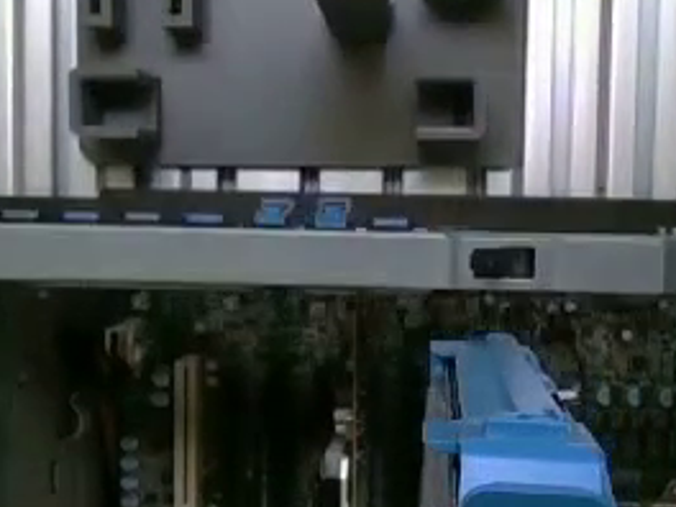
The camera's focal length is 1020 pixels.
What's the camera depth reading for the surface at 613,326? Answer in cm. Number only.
45.1
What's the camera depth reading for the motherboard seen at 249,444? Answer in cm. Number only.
46.6
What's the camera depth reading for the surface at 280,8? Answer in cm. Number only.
47.7
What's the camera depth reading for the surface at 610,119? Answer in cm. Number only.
47.0
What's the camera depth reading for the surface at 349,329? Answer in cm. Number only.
46.4
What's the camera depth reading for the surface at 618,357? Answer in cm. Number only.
45.1
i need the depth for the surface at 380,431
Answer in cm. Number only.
46.0
